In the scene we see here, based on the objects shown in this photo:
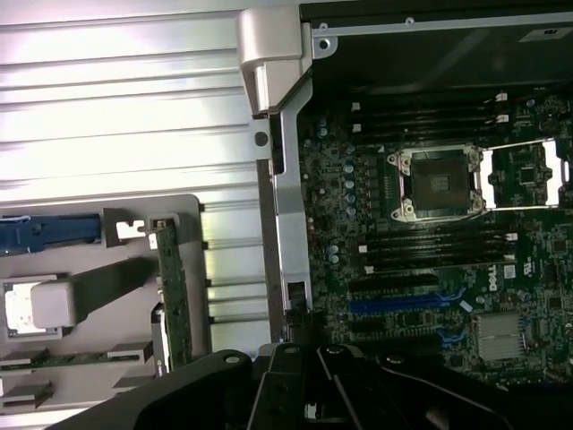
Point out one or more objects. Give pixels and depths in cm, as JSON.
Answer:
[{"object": "gpu", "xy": [175, 296], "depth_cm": 31.0}]

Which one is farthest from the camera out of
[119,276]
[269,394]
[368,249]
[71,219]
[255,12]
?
[368,249]

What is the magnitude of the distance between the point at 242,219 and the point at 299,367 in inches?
10.93

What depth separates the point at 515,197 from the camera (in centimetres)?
35.3

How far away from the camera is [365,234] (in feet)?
1.148

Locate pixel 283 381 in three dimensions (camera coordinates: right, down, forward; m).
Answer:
(-0.001, 0.041, 0.088)

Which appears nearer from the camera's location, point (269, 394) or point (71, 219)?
point (269, 394)

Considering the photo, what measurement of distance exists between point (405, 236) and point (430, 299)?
0.068m

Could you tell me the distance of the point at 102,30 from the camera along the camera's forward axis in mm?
362

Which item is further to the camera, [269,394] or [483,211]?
[483,211]

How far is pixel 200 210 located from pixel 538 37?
316 mm

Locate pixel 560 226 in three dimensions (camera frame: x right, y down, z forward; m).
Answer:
(0.280, 0.007, 0.355)

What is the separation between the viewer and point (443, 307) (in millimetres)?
355

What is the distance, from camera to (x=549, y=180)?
30.7cm

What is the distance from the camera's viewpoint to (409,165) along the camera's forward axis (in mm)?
346

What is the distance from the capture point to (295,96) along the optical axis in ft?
0.702

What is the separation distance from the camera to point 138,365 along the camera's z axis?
36.3 cm

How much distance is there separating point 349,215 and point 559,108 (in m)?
0.239
